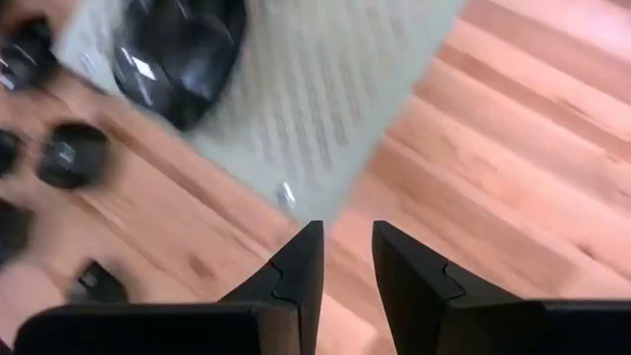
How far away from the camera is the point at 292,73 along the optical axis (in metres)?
0.192

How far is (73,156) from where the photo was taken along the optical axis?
38.0cm

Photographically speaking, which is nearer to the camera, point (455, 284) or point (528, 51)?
point (455, 284)

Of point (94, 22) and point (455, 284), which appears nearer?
point (455, 284)

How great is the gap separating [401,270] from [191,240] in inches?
13.47

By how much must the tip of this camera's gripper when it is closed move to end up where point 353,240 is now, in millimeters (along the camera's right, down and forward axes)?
(24, 45, 225)

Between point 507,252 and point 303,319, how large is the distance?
1.009 feet

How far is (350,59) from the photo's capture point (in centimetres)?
18.6

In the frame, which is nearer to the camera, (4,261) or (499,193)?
(499,193)

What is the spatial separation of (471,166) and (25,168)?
55.4 cm

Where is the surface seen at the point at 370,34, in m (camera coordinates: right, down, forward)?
(0.029, -0.084, 0.184)

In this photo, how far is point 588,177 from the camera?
29.4 cm

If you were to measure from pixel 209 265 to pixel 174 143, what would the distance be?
0.150m

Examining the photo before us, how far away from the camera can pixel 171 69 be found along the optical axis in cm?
16.5

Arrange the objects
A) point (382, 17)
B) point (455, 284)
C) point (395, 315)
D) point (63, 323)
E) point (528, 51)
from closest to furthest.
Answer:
point (63, 323)
point (455, 284)
point (395, 315)
point (382, 17)
point (528, 51)

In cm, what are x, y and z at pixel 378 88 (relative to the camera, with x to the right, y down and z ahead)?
(3.3, -5.2, 18.2)

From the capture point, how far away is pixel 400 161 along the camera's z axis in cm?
32.7

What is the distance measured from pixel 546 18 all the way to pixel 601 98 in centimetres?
9.1

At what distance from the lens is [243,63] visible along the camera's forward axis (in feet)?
0.651

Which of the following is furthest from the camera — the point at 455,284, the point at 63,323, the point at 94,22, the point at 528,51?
the point at 528,51

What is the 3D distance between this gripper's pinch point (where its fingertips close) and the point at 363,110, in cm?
9.5

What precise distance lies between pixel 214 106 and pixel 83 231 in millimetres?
343

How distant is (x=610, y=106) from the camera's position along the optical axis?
29.1 cm

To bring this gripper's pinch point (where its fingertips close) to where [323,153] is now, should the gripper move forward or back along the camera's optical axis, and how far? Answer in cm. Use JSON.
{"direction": "forward", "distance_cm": 7.8}

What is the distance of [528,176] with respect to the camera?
0.304 m

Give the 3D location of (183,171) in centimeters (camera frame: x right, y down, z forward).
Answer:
(-16.1, -1.0, 37.5)

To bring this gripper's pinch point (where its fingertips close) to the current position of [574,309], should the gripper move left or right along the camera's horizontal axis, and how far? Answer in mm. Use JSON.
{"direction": "right", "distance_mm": 17}
